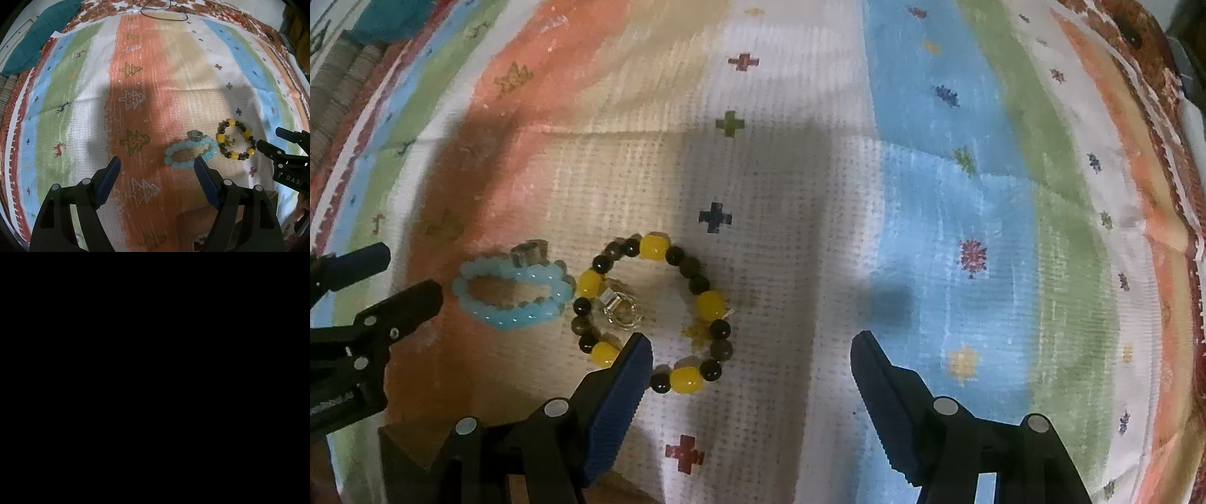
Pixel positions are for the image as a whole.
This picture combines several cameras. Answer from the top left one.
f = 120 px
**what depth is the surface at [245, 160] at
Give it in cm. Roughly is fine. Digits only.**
16

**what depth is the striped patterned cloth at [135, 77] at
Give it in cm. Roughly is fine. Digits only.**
19

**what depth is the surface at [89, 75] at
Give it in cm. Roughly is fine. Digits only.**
19

